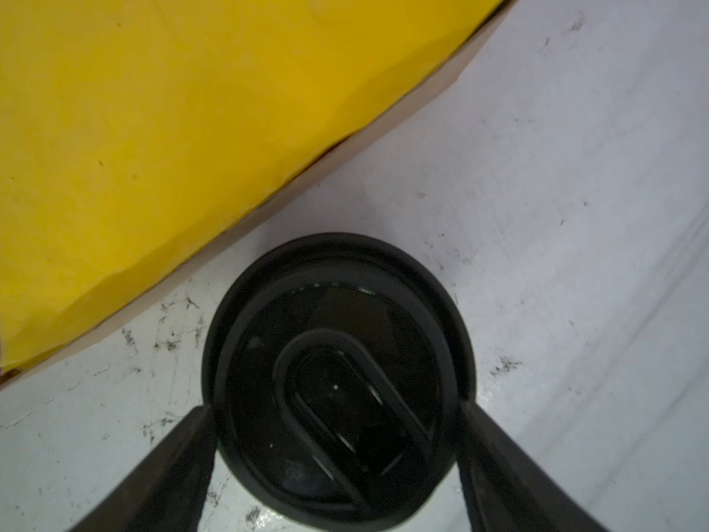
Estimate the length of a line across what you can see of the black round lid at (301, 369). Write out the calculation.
Actual size: about 7.9 cm
Opposite edges: (207, 341), (457, 417)
Apparent size = sqrt((457 - 207)^2 + (417 - 341)^2) = 261 px
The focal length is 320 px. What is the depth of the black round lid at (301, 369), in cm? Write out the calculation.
Distance = focal length * actual size / apparent size = 320 * 7.9 / 261 = 9.7 cm
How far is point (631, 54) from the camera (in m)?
0.138
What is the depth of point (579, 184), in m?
0.141
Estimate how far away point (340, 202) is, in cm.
14.7
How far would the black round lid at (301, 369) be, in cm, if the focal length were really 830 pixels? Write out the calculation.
Distance = focal length * actual size / apparent size = 830 * 7.9 / 261 = 25.1 cm
